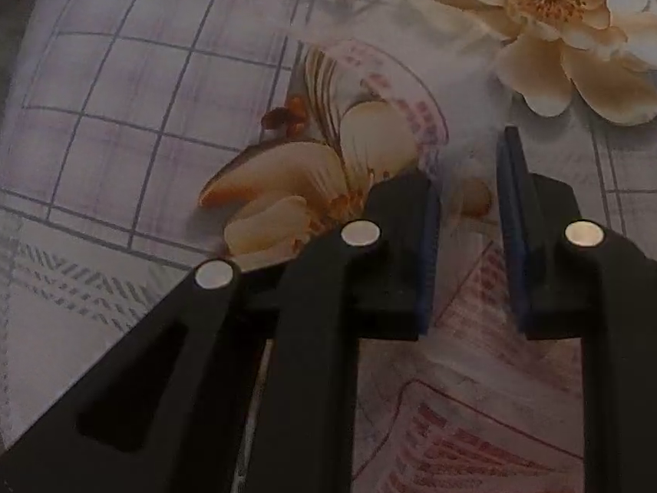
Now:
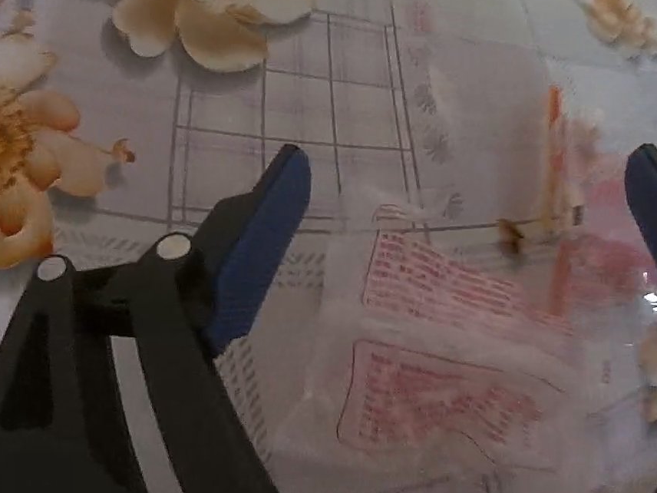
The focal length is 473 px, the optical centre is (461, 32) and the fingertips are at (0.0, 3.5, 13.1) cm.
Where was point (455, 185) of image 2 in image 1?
out of view
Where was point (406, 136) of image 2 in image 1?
out of view
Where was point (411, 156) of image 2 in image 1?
out of view
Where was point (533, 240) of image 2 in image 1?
out of view
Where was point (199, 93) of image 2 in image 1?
[617, 151]
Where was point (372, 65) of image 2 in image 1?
out of view
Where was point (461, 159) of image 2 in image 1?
out of view
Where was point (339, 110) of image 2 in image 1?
out of view
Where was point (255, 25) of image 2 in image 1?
[642, 73]
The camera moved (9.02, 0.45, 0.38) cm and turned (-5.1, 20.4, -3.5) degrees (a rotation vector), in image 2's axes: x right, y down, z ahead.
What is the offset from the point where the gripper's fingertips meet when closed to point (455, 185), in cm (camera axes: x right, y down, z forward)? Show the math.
In image 1: out of view, so can't triangulate
Depth by eye ≈ 19.1 cm
Right of the camera ≈ -0.3 cm
Down from the camera ≈ 6.4 cm
From the fingertips = (right, down, depth) - fingertips = (-0.3, 6.4, 19.1) - (0.0, 3.5, 13.1) = (-0.3, 2.9, 6.0) cm
Between the fingers? no
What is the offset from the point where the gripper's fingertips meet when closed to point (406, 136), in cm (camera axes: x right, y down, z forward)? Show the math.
In image 1: out of view, so can't triangulate
Depth by eye ≈ 19.3 cm
Right of the camera = (x - centre x) * depth / focal length = (406 - 461) * 19.3 / 473 = -2.2 cm
Down from the camera = (y - centre y) * depth / focal length = (136 - 32) * 19.3 / 473 = 4.2 cm
From the fingertips = (right, down, depth) - fingertips = (-2.2, 4.2, 19.3) - (0.0, 3.5, 13.1) = (-2.2, 0.7, 6.2) cm
Between the fingers? no
